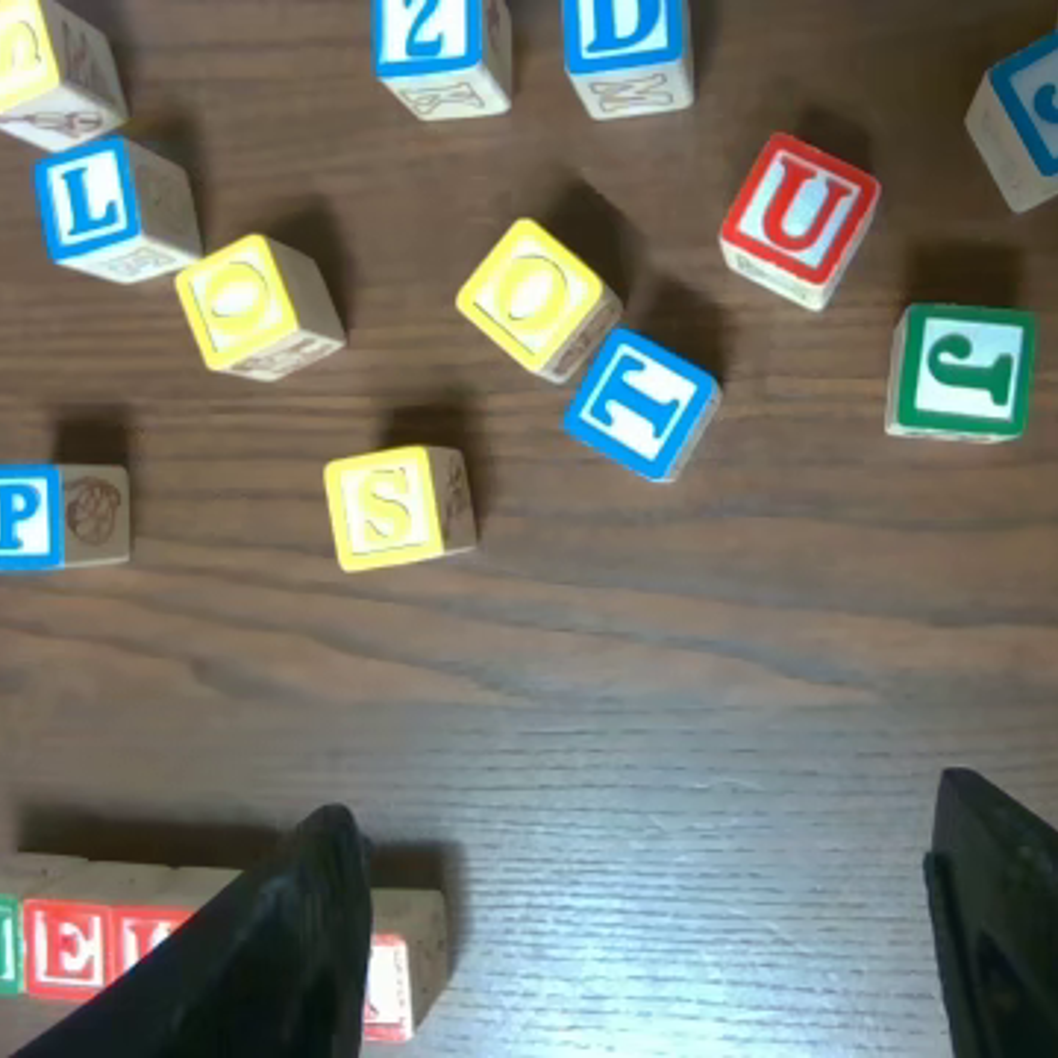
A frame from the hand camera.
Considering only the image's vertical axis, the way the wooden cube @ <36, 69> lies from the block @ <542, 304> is up.
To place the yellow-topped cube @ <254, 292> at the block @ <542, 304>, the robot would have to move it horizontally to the right in the image.
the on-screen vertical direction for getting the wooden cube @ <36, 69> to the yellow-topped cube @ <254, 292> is down
